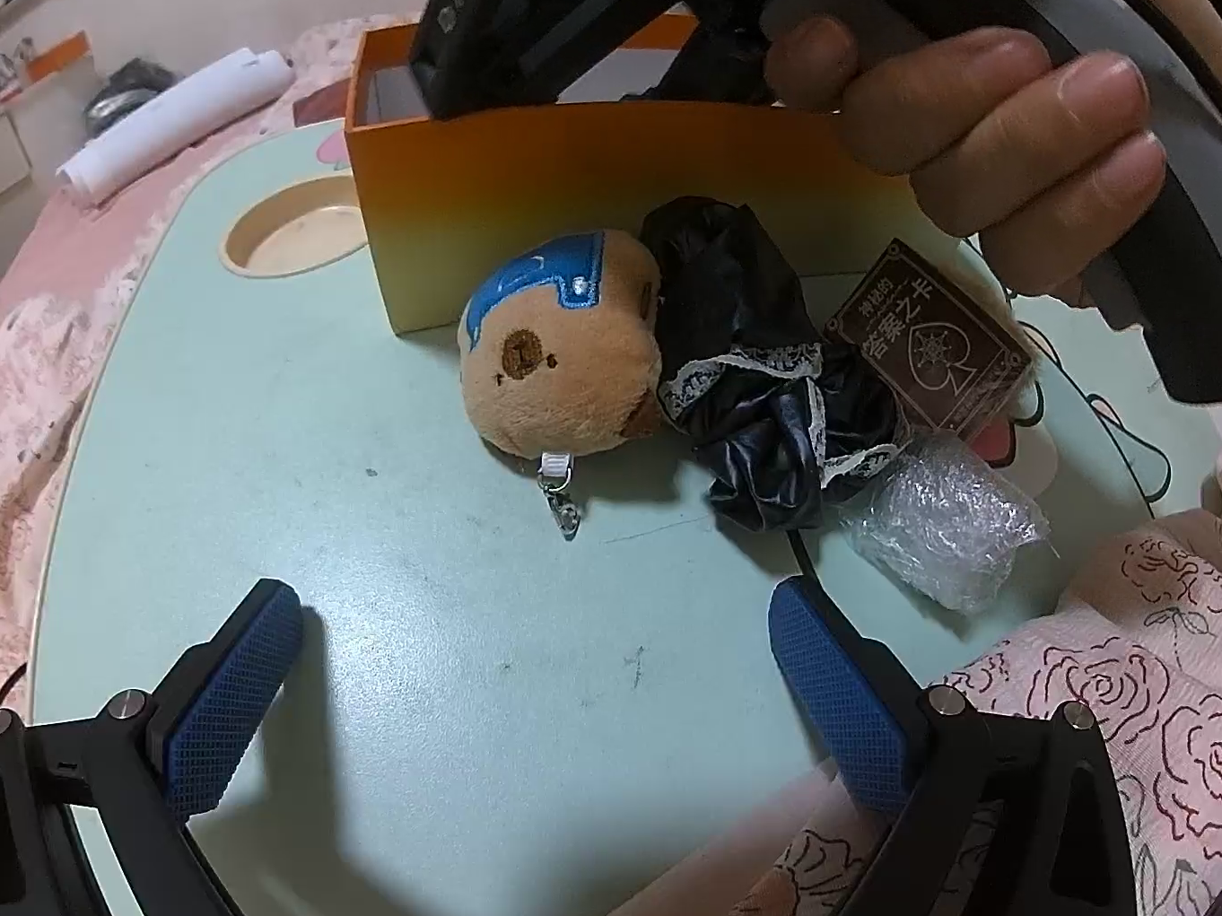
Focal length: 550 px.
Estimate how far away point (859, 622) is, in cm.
10.9
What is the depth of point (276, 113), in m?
0.69
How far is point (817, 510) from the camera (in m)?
0.11
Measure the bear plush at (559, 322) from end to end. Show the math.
Actual size ≈ 4.8 cm
Endpoints: (554, 239), (567, 452)
Apparent size = √((567 - 554)² + (452 - 239)²) = 213 px
